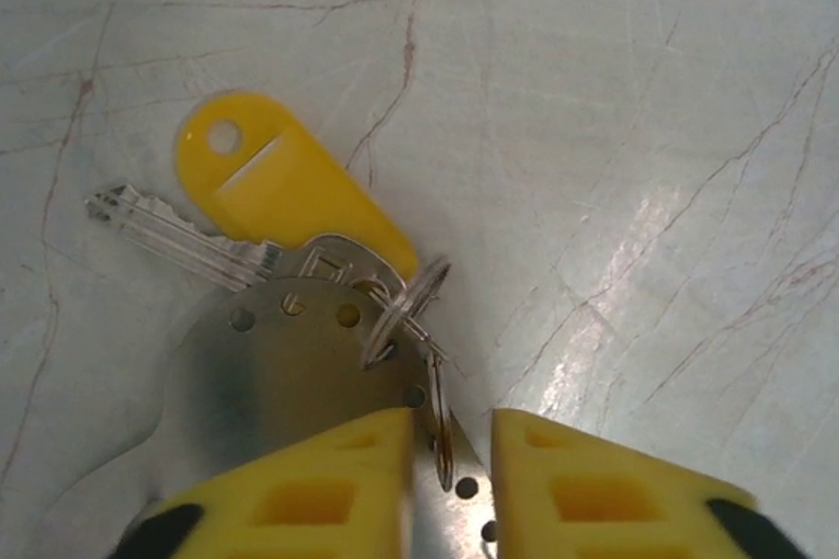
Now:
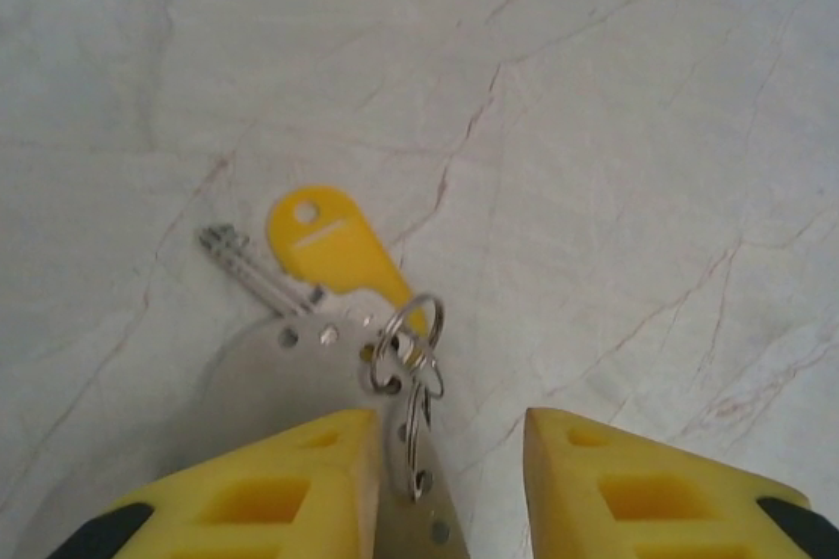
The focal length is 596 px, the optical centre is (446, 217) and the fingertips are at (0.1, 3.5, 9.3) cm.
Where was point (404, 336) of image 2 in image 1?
[395, 294]
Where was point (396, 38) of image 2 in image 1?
out of view
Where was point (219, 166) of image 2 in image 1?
[84, 93]
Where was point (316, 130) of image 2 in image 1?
out of view
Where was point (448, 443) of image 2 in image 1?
[465, 387]
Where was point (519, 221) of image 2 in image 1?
[525, 78]
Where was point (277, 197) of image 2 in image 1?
[178, 121]
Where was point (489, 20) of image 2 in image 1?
out of view
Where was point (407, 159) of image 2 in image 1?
[351, 15]
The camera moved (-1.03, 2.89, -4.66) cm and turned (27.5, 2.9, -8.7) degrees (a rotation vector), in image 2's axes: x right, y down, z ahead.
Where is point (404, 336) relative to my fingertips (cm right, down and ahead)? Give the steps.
Match in image 1: (395, 294)
Lens distortion: small
Without the rotation = (395, 294) rotated by (-27.5, -2.9, 8.7) degrees = (312, 618)
Parallax in y = 618 - 336 = 282 px
Pixels from centre = 618 - 217 = 401 px
Depth = (focal length * move down - pixels from centre * move ahead) / parallax = (596 * 2.89 - 401 * (-4.66)) / 282 = (1722.44 - (-1868.66)) / 282 = 3591.1 / 282 = 12.7 cm
Right of the camera = (x - centre x) * depth / focal length = (404 - 446) * 12.7 / 596 = -0.9 cm
Down from the camera = (y - centre y) * depth / focal length = (336 - 217) * 12.7 / 596 = 2.5 cm
From the fingertips = (right, down, depth) - fingertips = (-0.9, 2.5, 12.7) - (0.1, 3.5, 9.3) = (-1.0, -1.0, 3.4) cm
Between the fingers? no
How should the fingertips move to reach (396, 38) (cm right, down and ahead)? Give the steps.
Match in image 1: out of view, so can't triangulate
Estimated depth: about 16.9 cm
Right of the camera = (x - centre x) * depth / focal length = (396 - 446) * 16.9 / 596 = -1.4 cm
Down from the camera = (y - centre y) * depth / focal length = (38 - 217) * 16.9 / 596 = -5.1 cm
From the fingertips = (right, down, depth) - fingertips = (-1.4, -5.1, 16.9) - (0.1, 3.5, 9.3) = (-1.5, -8.6, 7.6) cm
Between the fingers? no
